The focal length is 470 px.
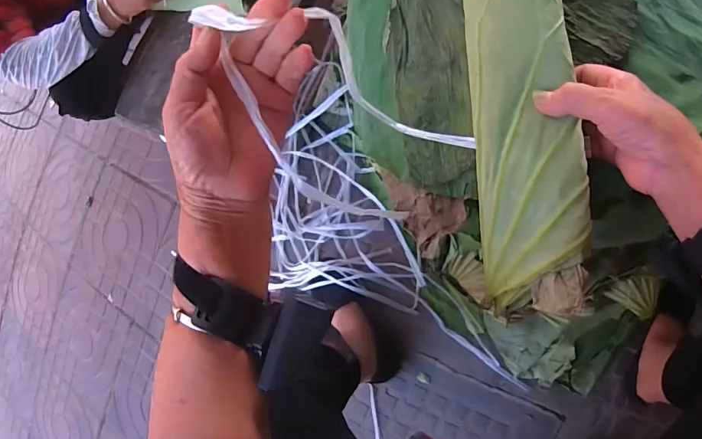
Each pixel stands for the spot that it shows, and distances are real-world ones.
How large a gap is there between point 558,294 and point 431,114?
0.21 meters

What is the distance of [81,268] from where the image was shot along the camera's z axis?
1.14m

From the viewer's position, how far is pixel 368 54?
19.02 inches

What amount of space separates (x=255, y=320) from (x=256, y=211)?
0.242 feet

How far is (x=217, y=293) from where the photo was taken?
0.29 meters

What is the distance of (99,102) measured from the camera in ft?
2.33

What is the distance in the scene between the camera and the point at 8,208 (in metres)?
1.36

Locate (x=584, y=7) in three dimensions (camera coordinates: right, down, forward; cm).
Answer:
(21.8, -19.7, 36.9)

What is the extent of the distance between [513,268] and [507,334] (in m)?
0.46

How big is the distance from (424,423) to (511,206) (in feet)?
1.92

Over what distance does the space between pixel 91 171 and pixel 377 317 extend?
0.92m

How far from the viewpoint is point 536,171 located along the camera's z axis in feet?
1.09

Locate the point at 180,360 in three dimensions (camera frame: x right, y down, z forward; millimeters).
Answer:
(-114, 94, 290)

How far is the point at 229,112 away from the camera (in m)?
0.30

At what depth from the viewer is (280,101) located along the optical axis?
30.5 centimetres

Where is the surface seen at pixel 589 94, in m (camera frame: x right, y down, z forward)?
(0.166, -0.086, 0.289)

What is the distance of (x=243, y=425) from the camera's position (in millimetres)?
299
